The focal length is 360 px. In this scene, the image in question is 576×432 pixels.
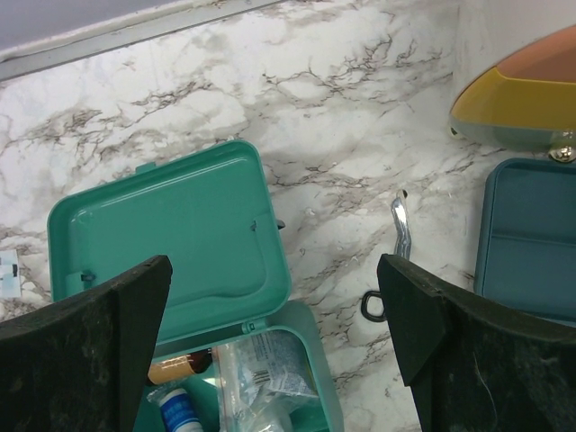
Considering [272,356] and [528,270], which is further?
[528,270]

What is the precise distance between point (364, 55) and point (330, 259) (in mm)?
231

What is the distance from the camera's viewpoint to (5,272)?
0.44 meters

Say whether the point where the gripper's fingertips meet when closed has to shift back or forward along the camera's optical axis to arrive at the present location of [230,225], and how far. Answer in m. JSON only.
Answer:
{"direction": "forward", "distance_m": 0.179}

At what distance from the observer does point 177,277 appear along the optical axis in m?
0.33

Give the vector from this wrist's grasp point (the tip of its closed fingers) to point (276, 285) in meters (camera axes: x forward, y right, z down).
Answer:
(0.144, -0.004, 0.038)

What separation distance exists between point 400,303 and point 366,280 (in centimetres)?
27.1

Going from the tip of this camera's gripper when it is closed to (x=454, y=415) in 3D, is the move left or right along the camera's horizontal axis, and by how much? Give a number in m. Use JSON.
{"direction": "right", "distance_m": 0.047}

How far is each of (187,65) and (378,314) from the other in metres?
0.36

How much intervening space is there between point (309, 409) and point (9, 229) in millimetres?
426

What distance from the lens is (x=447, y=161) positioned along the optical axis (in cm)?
38.1

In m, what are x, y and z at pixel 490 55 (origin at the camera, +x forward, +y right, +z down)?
(0.216, 0.123, -0.100)

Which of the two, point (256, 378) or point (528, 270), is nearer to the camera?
point (256, 378)

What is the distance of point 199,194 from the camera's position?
33.9 centimetres

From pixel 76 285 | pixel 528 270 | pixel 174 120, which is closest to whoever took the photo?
pixel 76 285

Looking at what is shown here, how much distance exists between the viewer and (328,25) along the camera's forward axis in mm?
401

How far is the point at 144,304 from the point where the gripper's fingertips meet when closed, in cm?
5.3

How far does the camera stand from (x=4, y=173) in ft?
1.46

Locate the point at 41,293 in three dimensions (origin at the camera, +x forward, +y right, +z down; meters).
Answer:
(0.433, -0.307, 0.094)

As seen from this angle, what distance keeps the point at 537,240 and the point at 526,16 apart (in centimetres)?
25.3

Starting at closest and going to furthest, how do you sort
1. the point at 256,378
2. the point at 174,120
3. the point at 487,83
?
1. the point at 487,83
2. the point at 256,378
3. the point at 174,120

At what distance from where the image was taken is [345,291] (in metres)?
0.39

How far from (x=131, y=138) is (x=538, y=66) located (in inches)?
15.81

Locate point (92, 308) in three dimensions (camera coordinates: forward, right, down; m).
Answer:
(0.090, -0.051, 0.023)

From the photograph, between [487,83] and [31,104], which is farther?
[31,104]

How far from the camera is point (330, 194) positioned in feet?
1.29

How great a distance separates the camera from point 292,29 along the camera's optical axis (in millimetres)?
406
